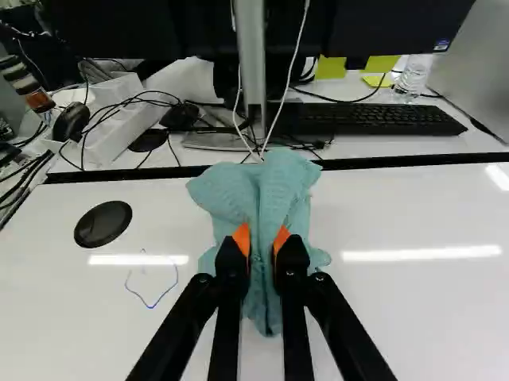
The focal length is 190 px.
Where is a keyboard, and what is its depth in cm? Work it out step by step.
Location: (329, 119)
Edge pixels: (278, 119), (454, 119)
Span in the image = 454 - 278 = 176 px
True span: about 40.9 cm
Depth = focal length * true span / span in the image = 190 * 40.9 / 176 = 44.2 cm
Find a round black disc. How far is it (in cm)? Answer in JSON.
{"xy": [105, 221], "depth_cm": 31.1}
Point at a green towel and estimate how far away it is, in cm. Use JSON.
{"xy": [228, 198], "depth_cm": 16.7}
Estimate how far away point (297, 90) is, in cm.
57.4
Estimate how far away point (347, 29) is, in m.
0.333
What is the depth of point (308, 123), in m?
0.410
